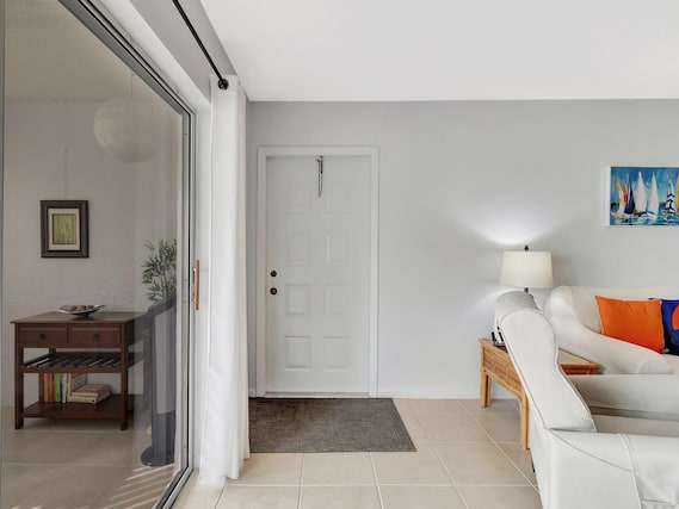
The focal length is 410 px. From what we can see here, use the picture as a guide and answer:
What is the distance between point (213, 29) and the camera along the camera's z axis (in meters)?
2.21

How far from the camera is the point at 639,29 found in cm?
229

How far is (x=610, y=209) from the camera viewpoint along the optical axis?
338 cm

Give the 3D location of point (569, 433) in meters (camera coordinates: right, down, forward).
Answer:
(0.82, 0.64, 1.49)

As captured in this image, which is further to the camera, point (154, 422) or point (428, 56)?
point (428, 56)

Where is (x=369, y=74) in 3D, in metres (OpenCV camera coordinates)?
(0.20, -1.25, 2.83)

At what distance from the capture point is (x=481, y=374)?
3314mm

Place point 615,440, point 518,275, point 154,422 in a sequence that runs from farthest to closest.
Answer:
point 518,275 → point 154,422 → point 615,440

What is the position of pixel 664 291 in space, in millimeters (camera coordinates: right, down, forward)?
(2544, 290, 3304)

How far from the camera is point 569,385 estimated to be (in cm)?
153

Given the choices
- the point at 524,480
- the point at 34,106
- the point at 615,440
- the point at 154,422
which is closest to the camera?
the point at 34,106

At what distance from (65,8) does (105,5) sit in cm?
19

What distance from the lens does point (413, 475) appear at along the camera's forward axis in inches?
89.6

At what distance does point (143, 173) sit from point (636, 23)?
262 centimetres

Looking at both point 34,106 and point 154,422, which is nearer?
point 34,106

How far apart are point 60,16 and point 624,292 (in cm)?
384

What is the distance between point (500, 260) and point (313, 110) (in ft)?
6.49

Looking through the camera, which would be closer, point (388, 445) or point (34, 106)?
point (34, 106)

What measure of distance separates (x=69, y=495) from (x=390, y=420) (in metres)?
2.16

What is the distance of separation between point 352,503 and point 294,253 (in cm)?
192

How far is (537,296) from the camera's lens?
345 centimetres

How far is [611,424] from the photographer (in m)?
1.75

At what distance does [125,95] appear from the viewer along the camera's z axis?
155 cm
